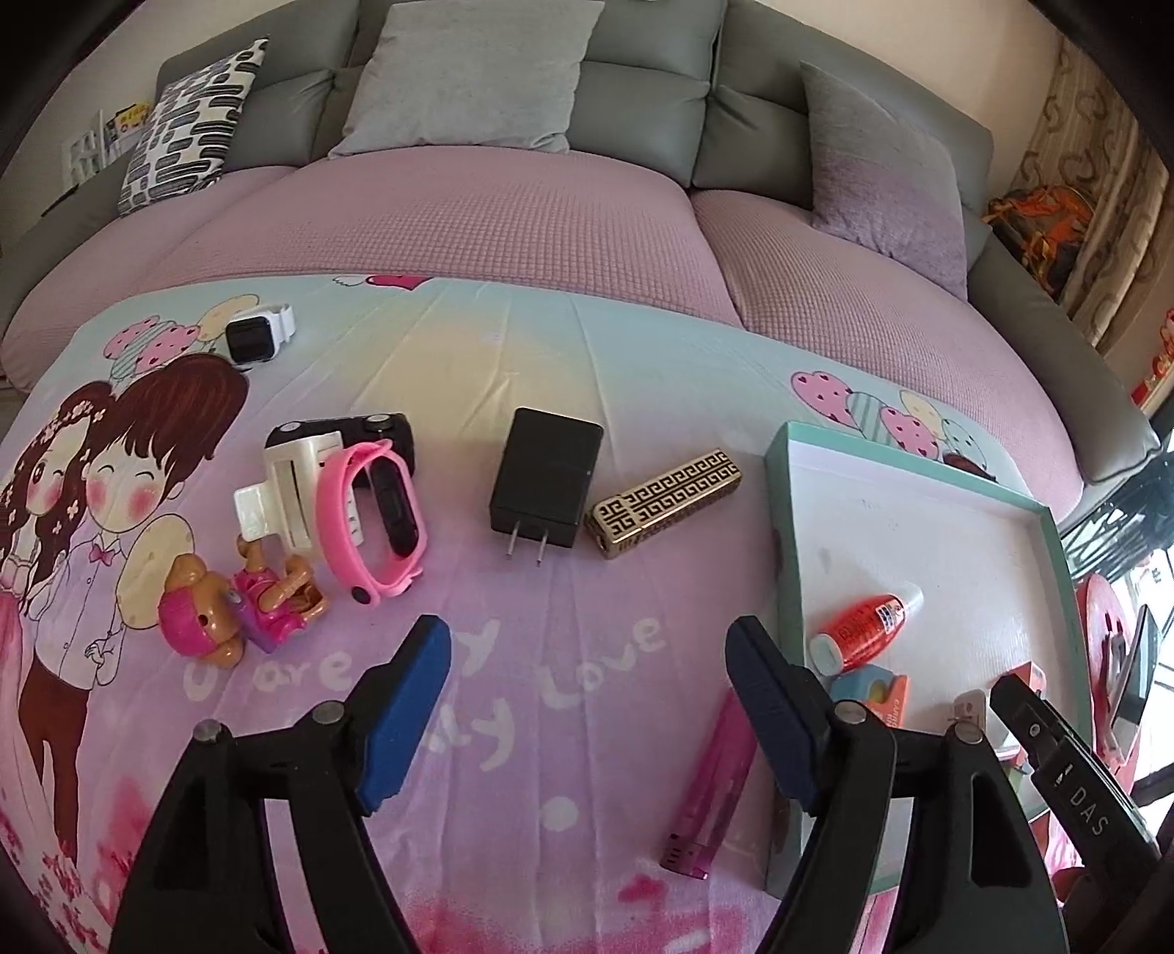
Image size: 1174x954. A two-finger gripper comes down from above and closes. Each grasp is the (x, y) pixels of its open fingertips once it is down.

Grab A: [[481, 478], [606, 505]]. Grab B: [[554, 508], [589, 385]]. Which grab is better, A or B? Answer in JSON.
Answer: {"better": "A", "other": "finger_hits_object"}

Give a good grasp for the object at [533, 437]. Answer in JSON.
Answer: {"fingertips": [[476, 481], [610, 506]]}

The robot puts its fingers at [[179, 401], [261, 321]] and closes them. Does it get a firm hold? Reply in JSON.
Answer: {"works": false, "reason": "finger_hits_object"}

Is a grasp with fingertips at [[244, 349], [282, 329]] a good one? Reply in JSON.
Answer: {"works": false, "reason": "too_narrow"}

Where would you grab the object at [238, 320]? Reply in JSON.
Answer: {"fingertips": [[217, 360], [308, 315]]}

